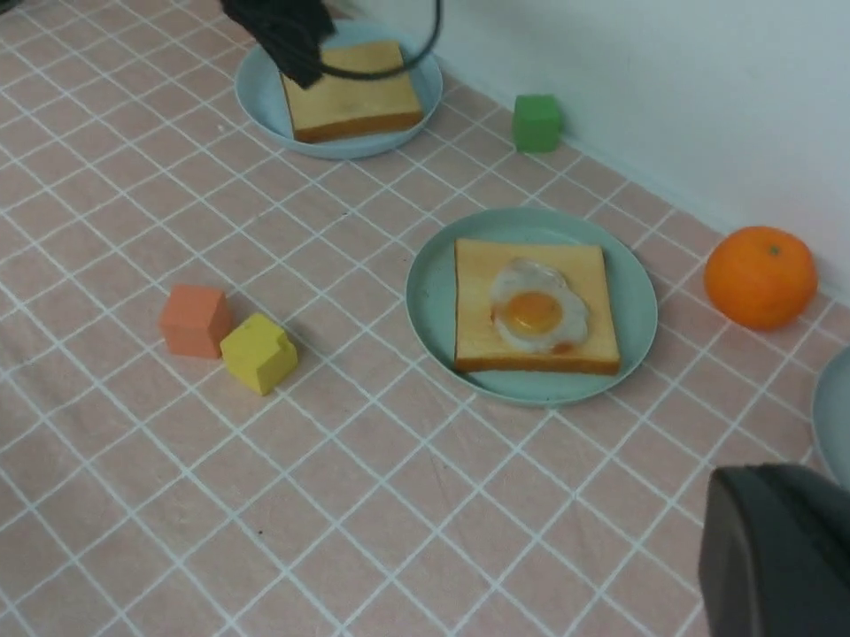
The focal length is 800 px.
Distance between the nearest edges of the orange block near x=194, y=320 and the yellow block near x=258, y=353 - 14 millimetres
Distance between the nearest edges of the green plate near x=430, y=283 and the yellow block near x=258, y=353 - 90 millimetres
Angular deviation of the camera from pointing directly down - 38 degrees
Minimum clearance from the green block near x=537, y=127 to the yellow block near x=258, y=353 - 296 millimetres
